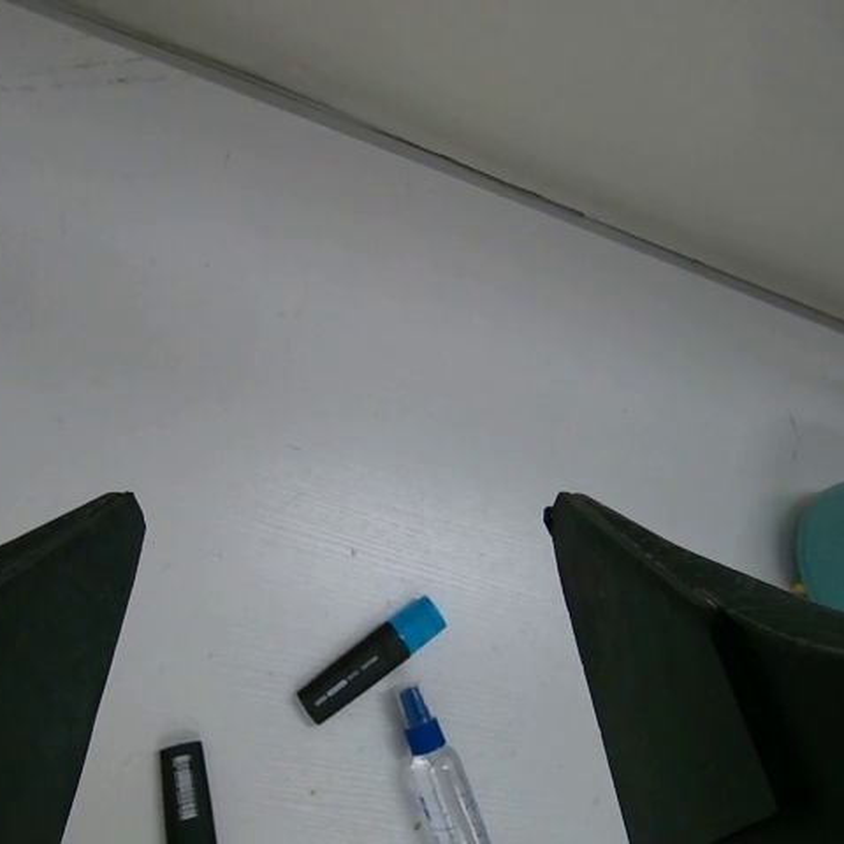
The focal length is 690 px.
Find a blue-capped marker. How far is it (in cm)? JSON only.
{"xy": [400, 637], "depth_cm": 43.9}
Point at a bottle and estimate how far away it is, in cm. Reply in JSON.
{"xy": [435, 778], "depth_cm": 41.6}
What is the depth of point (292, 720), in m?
0.422
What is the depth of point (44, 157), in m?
0.482
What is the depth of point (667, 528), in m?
0.546
